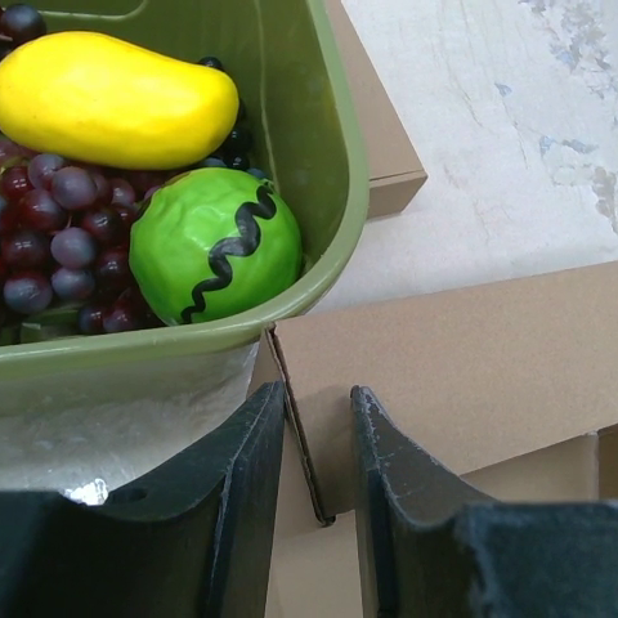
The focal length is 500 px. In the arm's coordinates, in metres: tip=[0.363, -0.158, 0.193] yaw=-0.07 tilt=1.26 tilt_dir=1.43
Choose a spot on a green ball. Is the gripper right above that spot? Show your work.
Green ball: pixel (216, 238)
Where the gripper would land: (316, 396)
Gap right in the picture ≈ -0.035 m
Gap up in the picture ≈ 0.075 m
Picture right, in the arm's axes = (cos(yaw), sin(yaw)) = (cos(-0.07), sin(-0.07)) = (0.998, -0.070)
Picture up, in the arm's axes = (-sin(yaw), cos(yaw)) = (0.070, 0.998)
Move = gap right × picture right + gap up × picture up = -0.035 × (0.998, -0.070) + 0.075 × (0.070, 0.998) = (-0.030, 0.077) m
Target = tip + move = (0.363, -0.158) + (-0.030, 0.077) = (0.333, -0.081) m
Distance to move = √((-0.030)² + 0.077²) = 0.083 m
Lined up (within 0.02 m)? 0.083 ≥ 0.02, so no
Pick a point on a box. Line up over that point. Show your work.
Box: pixel (589, 383)
Where the gripper would land: (316, 396)
Gap right in the picture ≈ 0.095 m
Gap up in the picture ≈ 0.010 m
Picture right, in the arm's axes = (cos(yaw), sin(yaw)) = (cos(-0.07), sin(-0.07)) = (0.998, -0.070)
Picture up, in the arm's axes = (-sin(yaw), cos(yaw)) = (0.070, 0.998)
Move = gap right × picture right + gap up × picture up = 0.095 × (0.998, -0.070) + 0.010 × (0.070, 0.998) = (0.096, 0.003) m
Target = tip + move = (0.363, -0.158) + (0.096, 0.003) = (0.459, -0.155) m
Distance to move = √(0.096² + 0.003²) = 0.096 m
Lined up to begin with (within 0.02 m)? 0.096 ≥ 0.02, so no
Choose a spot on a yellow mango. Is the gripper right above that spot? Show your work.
Yellow mango: pixel (92, 97)
Where the gripper would land: (316, 396)
Gap right in the picture ≈ -0.102 m
Gap up in the picture ≈ 0.152 m
Picture right, in the arm's axes = (cos(yaw), sin(yaw)) = (cos(-0.07), sin(-0.07)) = (0.998, -0.070)
Picture up, in the arm's axes = (-sin(yaw), cos(yaw)) = (0.070, 0.998)
Move = gap right × picture right + gap up × picture up = -0.102 × (0.998, -0.070) + 0.152 × (0.070, 0.998) = (-0.091, 0.159) m
Target = tip + move = (0.363, -0.158) + (-0.091, 0.159) = (0.272, 0.001) m
Distance to move = √((-0.091)² + 0.159²) = 0.183 m
Lined up (within 0.02 m)? 0.183 ≥ 0.02, so no
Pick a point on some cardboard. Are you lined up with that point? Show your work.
Cardboard: pixel (397, 173)
Where the gripper would land: (316, 396)
Gap right in the picture ≈ 0.077 m
Gap up in the picture ≈ 0.193 m
Picture right, in the arm's axes = (cos(yaw), sin(yaw)) = (cos(-0.07), sin(-0.07)) = (0.998, -0.070)
Picture up, in the arm's axes = (-sin(yaw), cos(yaw)) = (0.070, 0.998)
Move = gap right × picture right + gap up × picture up = 0.077 × (0.998, -0.070) + 0.193 × (0.070, 0.998) = (0.090, 0.187) m
Target = tip + move = (0.363, -0.158) + (0.090, 0.187) = (0.453, 0.029) m
Distance to move = √(0.090² + 0.187²) = 0.208 m
Lined up (within 0.02 m)? 0.208 ≥ 0.02, so no
